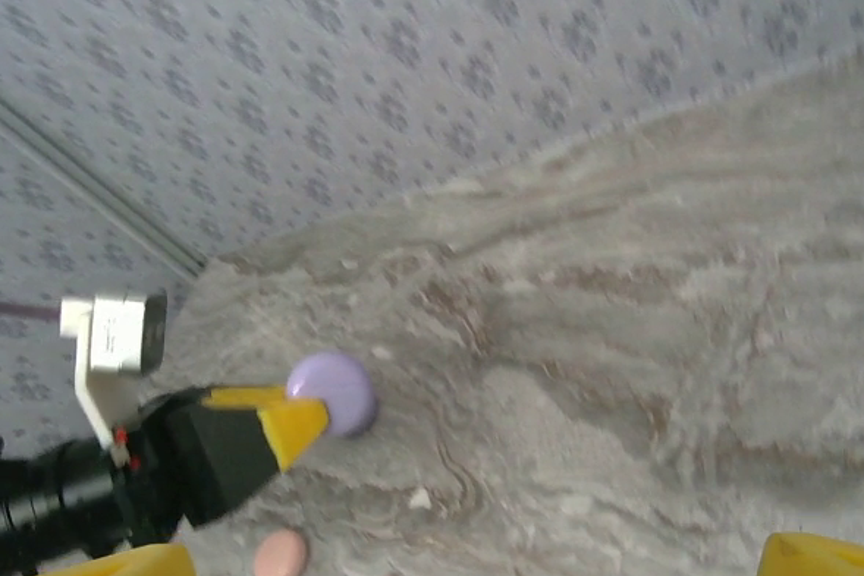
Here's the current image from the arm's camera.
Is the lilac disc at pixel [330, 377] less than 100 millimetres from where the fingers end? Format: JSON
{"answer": false}

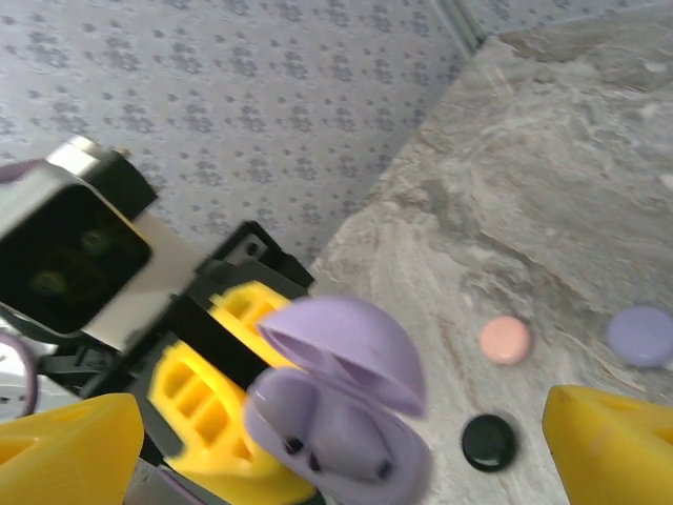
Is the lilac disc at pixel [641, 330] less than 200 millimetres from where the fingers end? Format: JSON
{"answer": false}

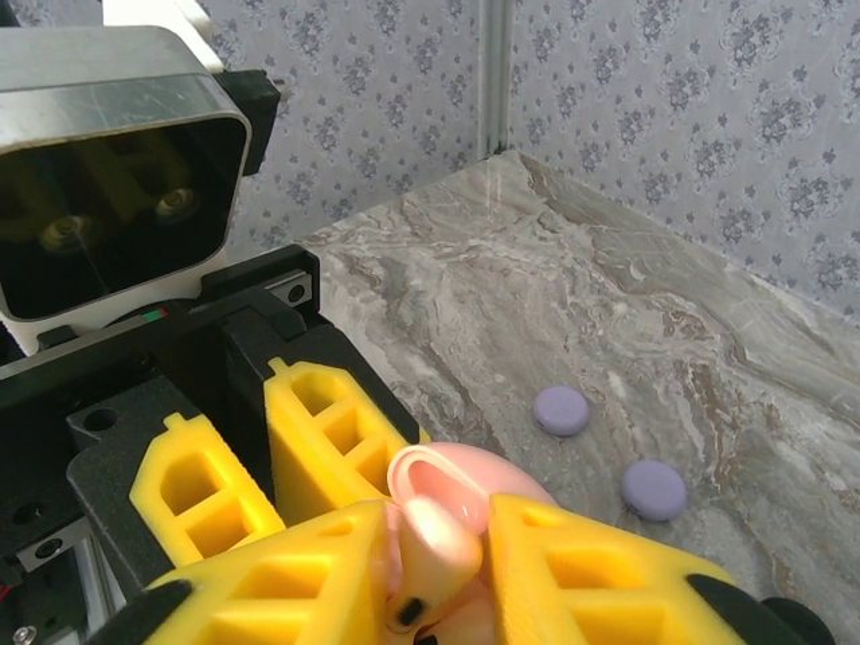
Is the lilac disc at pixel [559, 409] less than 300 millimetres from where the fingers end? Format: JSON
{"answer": false}

